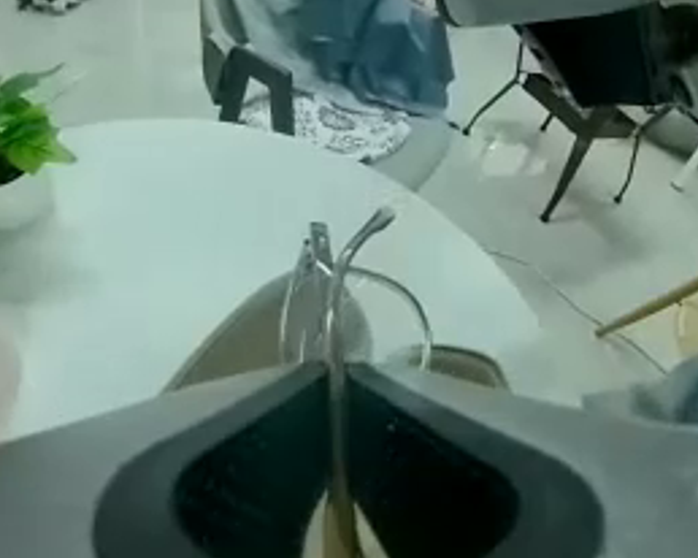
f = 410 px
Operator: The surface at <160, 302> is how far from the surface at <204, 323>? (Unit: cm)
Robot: 2.9 cm
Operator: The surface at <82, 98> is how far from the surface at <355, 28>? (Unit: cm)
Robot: 116.6 cm
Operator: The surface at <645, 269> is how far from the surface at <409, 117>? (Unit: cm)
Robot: 121.7 cm
